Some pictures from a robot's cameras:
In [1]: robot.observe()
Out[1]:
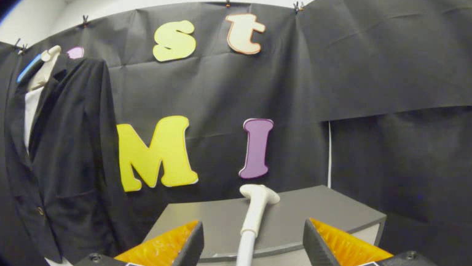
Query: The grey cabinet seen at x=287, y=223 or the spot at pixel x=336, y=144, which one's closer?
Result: grey cabinet seen at x=287, y=223
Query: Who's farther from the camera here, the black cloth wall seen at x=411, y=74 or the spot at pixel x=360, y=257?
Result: black cloth wall seen at x=411, y=74
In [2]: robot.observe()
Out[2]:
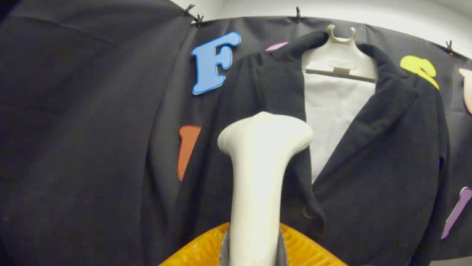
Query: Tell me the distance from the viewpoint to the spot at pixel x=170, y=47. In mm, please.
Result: 877
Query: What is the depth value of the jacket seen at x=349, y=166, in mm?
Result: 213
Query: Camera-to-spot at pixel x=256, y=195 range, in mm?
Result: 125
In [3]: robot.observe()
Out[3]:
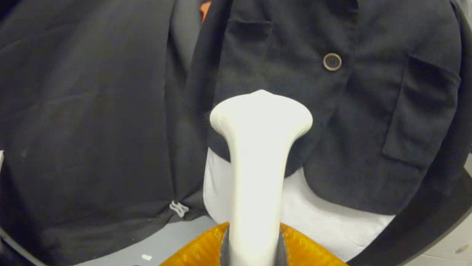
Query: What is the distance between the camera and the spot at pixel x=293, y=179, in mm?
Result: 260
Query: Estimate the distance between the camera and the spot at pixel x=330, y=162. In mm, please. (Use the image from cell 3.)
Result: 222
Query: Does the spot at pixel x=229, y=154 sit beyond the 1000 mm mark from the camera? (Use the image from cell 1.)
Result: No.
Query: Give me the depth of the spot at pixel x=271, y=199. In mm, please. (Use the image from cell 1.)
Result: 507
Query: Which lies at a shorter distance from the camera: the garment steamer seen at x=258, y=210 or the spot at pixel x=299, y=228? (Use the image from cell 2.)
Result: garment steamer seen at x=258, y=210
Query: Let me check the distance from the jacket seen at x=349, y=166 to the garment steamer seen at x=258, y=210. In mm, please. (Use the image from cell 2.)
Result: 158
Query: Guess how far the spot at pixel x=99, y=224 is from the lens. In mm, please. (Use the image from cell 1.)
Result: 311
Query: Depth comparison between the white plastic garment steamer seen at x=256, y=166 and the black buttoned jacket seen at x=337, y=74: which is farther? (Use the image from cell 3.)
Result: black buttoned jacket
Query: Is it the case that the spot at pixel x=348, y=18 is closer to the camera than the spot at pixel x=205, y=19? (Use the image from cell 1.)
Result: Yes.
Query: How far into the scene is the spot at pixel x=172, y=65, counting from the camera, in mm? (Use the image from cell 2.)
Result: 904
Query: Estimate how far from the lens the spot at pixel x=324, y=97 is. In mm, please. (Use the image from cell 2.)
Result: 269
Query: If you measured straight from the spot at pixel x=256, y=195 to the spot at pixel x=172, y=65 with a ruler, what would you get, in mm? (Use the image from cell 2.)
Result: 953
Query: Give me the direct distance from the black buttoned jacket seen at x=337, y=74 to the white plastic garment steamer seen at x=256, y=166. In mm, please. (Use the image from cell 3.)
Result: 163
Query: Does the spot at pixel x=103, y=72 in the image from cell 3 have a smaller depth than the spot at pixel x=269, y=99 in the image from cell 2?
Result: No.
